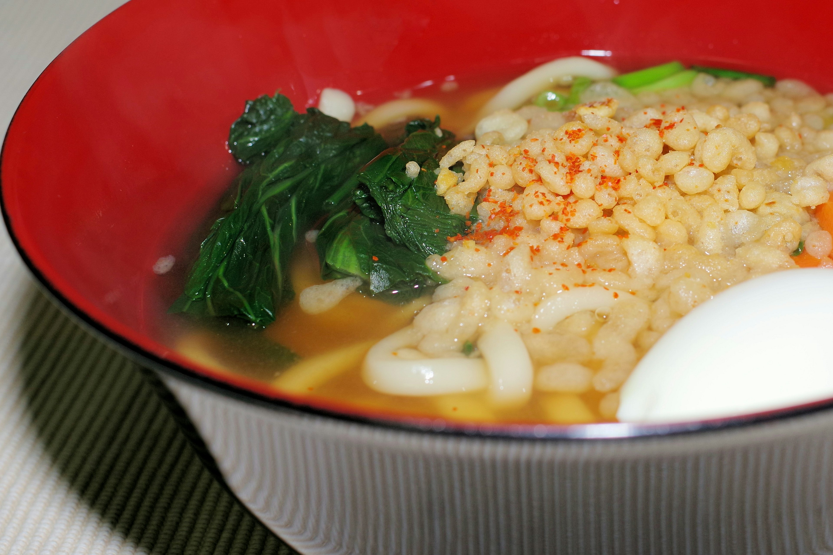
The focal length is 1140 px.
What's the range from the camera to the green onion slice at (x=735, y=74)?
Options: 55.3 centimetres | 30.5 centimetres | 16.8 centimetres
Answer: 30.5 centimetres
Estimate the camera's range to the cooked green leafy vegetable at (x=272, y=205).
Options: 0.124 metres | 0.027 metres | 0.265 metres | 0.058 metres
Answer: 0.265 metres
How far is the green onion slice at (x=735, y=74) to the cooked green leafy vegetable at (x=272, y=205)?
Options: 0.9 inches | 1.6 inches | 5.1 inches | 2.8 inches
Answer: 5.1 inches
